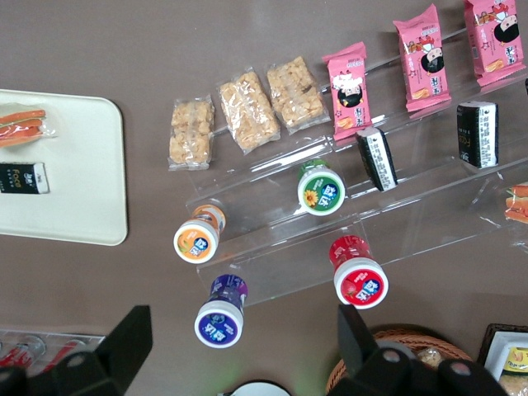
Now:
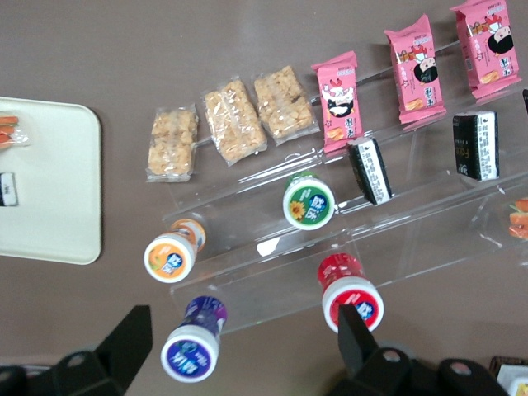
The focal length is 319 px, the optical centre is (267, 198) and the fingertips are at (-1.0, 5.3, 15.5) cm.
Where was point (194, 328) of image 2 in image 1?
[221, 303]
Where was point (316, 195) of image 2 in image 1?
[328, 185]
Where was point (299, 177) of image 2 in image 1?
[312, 167]
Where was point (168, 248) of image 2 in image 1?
[195, 233]
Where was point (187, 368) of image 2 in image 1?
[217, 336]
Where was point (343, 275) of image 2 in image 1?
[352, 255]
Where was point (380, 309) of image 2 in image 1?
[385, 286]
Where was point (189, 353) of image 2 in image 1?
[218, 324]
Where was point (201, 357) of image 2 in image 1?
[229, 327]
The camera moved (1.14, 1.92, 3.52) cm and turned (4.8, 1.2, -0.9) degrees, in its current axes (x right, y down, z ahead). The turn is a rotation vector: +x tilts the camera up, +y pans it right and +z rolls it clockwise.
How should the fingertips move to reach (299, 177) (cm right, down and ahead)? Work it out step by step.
Same point in image 1: (312, 167)
Lens distortion: small
Without the rotation = (312, 167) rotated by (-4.8, -1.2, 0.9) degrees = (305, 195)
Shift in y = 195 - 177 = 18 px
Pixels from centre = 195 - 198 = -3 px
Depth = (focal length · move down - pixels from centre · move ahead) / shift = (319 · 1.92 - (-3) · 3.52) / 18 = (612.48 - (-10.56)) / 18 = 623.04 / 18 = 34.6 cm
Right of the camera = (x - centre x) · depth / focal length = (299 - 267) · 34.6 / 319 = 3.5 cm
Down from the camera = (y - centre y) · depth / focal length = (177 - 198) · 34.6 / 319 = -2.3 cm
Offset = (right, down, depth) - fingertips = (3.5, -2.3, 34.6) - (-1.0, 5.3, 15.5) = (4.5, -7.6, 19.1) cm
Between the fingers? no
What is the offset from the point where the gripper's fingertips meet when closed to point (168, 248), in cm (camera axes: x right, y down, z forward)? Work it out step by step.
Same point in image 1: (195, 233)
Lens distortion: small
Without the rotation = (195, 233) rotated by (-4.8, -1.2, 0.9) degrees = (186, 259)
Shift in x = 186 - 168 = 18 px
Pixels from centre = 186 - 267 = -81 px
Depth = (focal length · move right - pixels from centre · move ahead) / shift = (319 · 1.14 - (-81) · 3.52) / 18 = (363.66 - (-285.12)) / 18 = 648.78 / 18 = 36.0 cm
Right of the camera = (x - centre x) · depth / focal length = (168 - 267) · 36.0 / 319 = -11.2 cm
Down from the camera = (y - centre y) · depth / focal length = (248 - 198) · 36.0 / 319 = 5.6 cm
Offset = (right, down, depth) - fingertips = (-11.2, 5.6, 36.0) - (-1.0, 5.3, 15.5) = (-10.2, 0.3, 20.5) cm
Between the fingers? no
